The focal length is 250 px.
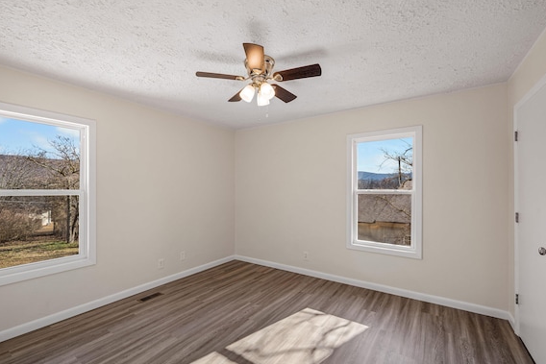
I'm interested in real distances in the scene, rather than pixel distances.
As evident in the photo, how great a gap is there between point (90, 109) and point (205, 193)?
201cm

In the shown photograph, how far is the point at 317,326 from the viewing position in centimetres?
258

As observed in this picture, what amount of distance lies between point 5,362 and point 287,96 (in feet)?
10.6

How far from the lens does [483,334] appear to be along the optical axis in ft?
7.95

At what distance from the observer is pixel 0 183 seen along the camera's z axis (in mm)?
2330

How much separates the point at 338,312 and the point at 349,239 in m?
1.11

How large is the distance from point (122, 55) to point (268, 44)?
49.5 inches

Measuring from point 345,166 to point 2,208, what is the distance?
155 inches

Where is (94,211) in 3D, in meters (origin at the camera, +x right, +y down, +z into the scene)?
(-2.10, 0.35, 2.91)

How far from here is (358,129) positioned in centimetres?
365

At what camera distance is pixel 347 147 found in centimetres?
372

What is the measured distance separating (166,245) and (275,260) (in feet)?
6.02

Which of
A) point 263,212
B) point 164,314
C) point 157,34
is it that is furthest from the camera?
point 263,212

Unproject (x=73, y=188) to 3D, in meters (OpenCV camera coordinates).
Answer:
(-2.30, 0.08, 2.85)

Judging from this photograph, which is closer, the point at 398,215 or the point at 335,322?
the point at 335,322

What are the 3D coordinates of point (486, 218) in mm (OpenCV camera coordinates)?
(2366, 408, 2832)

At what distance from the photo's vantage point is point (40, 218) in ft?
8.53

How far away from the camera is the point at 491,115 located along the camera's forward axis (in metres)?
2.81

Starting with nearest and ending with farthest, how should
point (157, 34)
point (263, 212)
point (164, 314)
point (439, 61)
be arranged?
point (157, 34)
point (439, 61)
point (164, 314)
point (263, 212)

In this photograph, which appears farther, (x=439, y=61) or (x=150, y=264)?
(x=150, y=264)

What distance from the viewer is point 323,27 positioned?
1.78 meters

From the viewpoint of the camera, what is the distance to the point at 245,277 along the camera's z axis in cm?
396
